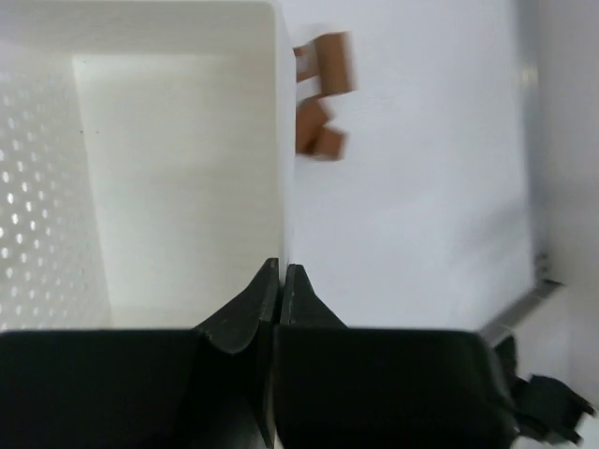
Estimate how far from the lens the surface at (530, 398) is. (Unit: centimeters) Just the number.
53.5

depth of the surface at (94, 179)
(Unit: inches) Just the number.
8.0

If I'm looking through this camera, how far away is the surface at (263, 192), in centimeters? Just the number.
20.4

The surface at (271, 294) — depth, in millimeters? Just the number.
104

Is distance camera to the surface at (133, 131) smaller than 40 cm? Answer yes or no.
Yes

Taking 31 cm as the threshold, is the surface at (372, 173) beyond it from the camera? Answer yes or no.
Yes

